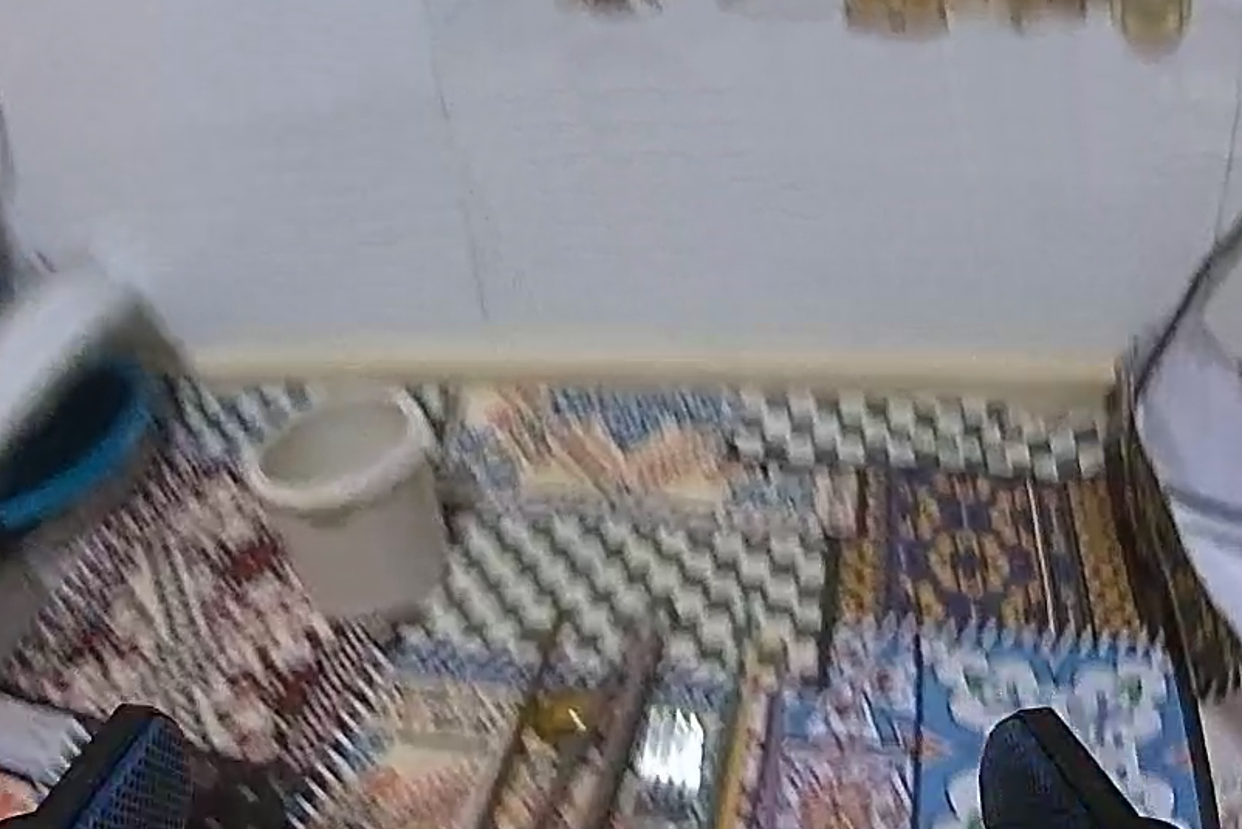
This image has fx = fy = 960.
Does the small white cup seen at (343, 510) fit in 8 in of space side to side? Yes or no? yes
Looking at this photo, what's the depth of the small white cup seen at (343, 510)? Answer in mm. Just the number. 433
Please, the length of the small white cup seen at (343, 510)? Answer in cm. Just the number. 11.5
